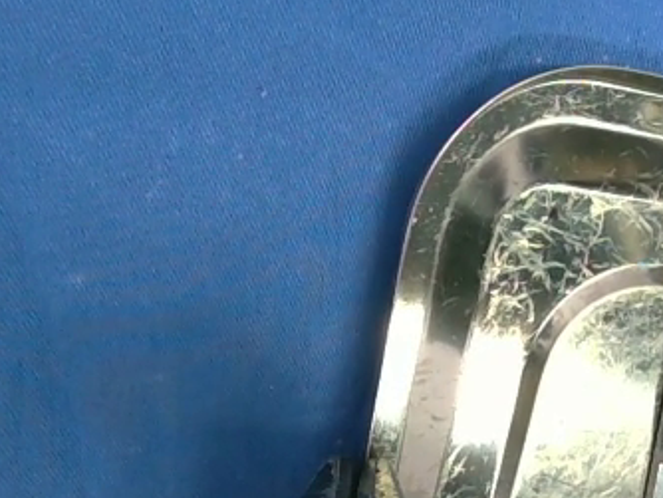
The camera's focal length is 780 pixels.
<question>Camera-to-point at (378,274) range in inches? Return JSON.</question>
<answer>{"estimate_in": 5.7}</answer>
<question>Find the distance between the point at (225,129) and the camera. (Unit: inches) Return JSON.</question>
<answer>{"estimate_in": 5.3}</answer>
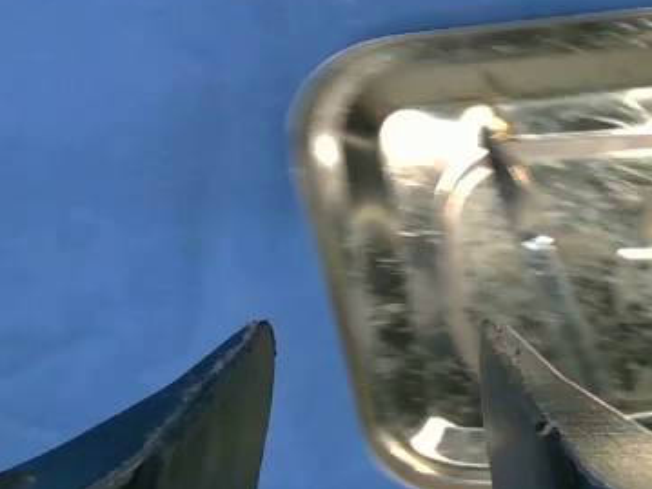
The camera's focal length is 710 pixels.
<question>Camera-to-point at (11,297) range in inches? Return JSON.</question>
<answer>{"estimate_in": 11.3}</answer>
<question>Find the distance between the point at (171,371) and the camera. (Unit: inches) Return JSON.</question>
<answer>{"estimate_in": 11.0}</answer>
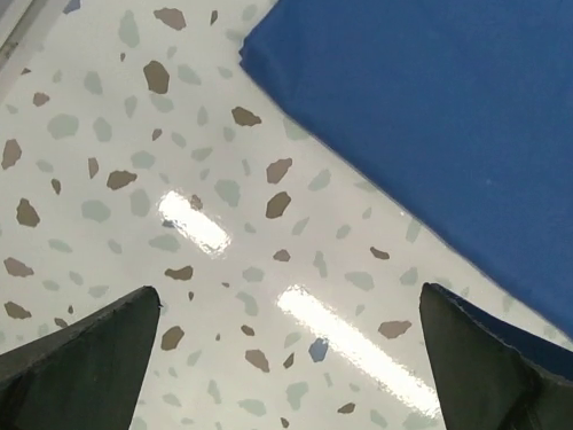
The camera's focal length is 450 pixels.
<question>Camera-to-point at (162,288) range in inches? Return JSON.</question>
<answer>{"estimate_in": 12.2}</answer>
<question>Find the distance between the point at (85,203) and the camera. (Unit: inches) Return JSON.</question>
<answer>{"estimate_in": 12.1}</answer>
